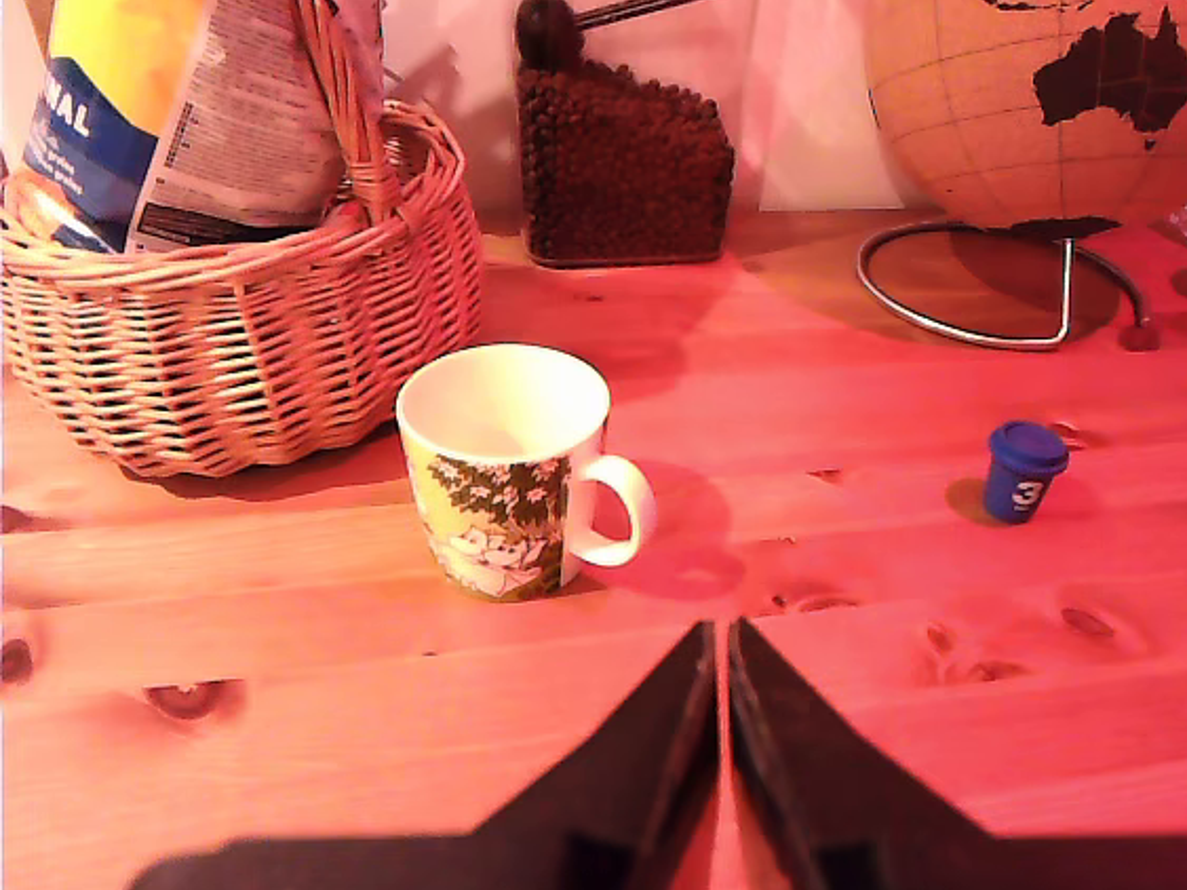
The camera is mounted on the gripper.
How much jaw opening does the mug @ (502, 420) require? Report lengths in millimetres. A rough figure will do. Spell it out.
Eighty millimetres.
